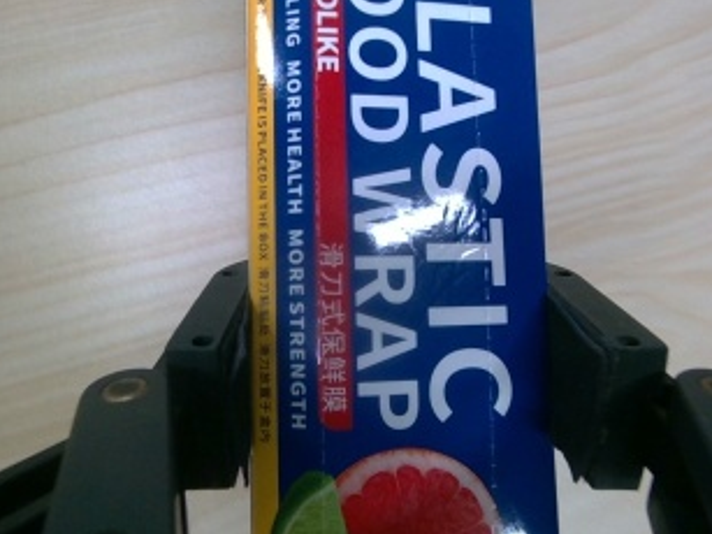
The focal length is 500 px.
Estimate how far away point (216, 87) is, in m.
0.166
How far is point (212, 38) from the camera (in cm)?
16.5
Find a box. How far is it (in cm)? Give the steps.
Pixel: (404, 449)
Edges: (250, 265), (542, 262)
Size in the image = √((542 − 250)² + (265 − 262)²) = 292 px
Real size ≈ 5.2 cm
Depth = focal length × real size ÷ size in the image = 500 × 5.2 ÷ 292 = 8.9 cm
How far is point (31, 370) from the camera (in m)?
0.158
